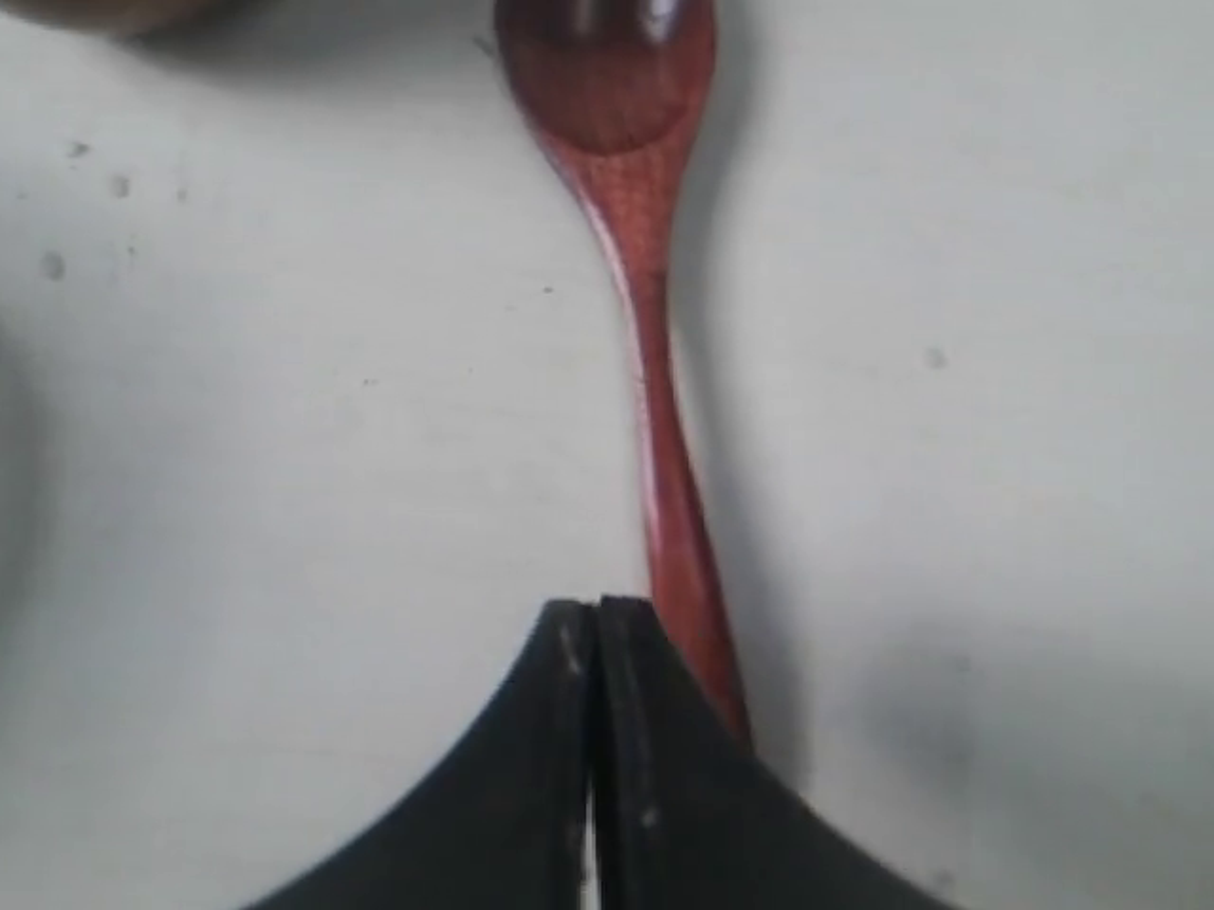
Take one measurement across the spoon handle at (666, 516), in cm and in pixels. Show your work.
True size ≈ 1.0 cm
Opposite edges: (646, 521), (701, 510)
Size in pixels = √((701 - 646)² + (521 - 510)²) = 56 px
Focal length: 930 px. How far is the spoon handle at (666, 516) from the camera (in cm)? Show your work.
Depth = focal length · true size / size in pixels = 930 · 1.0 / 56 = 16.6 cm
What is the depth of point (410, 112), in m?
0.188
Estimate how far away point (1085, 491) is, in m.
0.177
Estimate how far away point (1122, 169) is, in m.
0.186
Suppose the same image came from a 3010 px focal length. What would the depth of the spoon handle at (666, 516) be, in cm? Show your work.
Depth = focal length · true size / size in pixels = 3010 · 1.0 / 56 = 53.8 cm
